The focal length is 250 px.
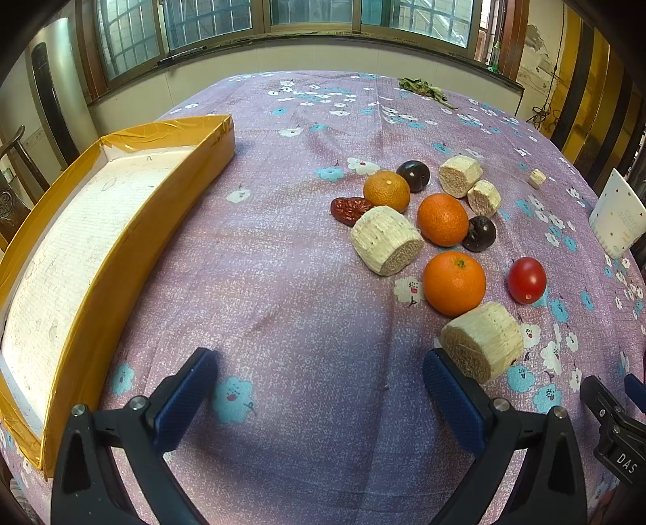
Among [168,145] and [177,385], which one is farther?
[168,145]

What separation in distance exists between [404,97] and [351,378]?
1.533ft

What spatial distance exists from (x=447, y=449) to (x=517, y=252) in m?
0.151

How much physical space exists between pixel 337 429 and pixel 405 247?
0.303 ft

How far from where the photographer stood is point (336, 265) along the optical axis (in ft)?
0.461

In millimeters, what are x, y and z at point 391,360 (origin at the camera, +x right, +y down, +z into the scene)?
(35, 39, 111)

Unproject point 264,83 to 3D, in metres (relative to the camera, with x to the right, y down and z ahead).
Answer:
(-0.104, -0.372, 0.358)

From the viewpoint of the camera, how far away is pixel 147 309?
0.403ft

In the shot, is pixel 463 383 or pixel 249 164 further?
pixel 249 164

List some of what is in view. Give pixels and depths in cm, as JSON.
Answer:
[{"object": "yellow tray", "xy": [121, 250], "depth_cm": 10.5}]

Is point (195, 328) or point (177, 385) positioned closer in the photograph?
point (177, 385)

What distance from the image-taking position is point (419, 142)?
0.230 metres

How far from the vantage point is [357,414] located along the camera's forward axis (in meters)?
0.097

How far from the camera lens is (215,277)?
136mm

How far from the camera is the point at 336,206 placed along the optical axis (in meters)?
0.154

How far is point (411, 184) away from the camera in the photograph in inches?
6.73

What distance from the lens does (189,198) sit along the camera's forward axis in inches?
6.30

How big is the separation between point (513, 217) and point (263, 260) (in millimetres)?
214
